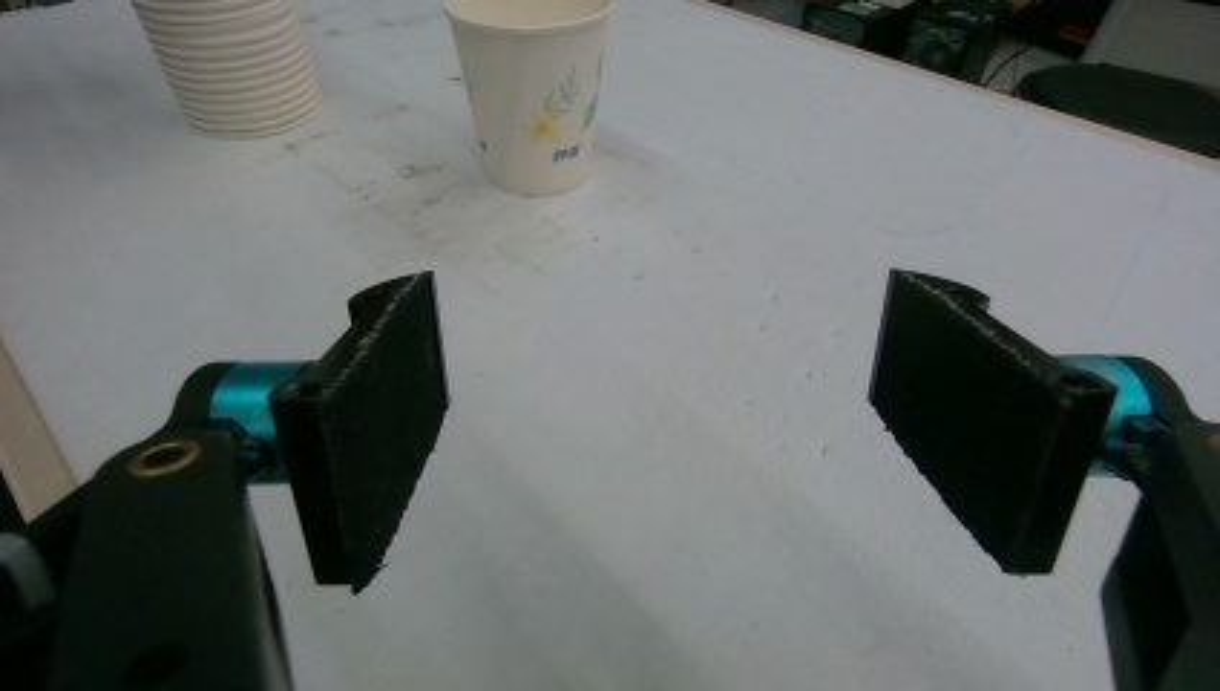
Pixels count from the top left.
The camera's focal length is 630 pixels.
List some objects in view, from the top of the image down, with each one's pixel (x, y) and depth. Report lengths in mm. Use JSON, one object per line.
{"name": "white paper cup", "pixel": [277, 38], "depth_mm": 319}
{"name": "white paper cup", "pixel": [217, 41], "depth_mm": 303}
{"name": "white paper cup", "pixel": [289, 56], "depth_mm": 328}
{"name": "white paper cup", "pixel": [530, 67], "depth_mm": 254}
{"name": "stacked paper cups", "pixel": [234, 67], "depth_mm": 312}
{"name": "white paper cup", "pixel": [297, 84], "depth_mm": 338}
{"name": "white paper cup", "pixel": [225, 87], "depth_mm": 316}
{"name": "black chair", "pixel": [1169, 110], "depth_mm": 938}
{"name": "white paper cup", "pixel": [248, 116], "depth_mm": 328}
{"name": "white paper cup", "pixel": [257, 125], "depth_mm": 332}

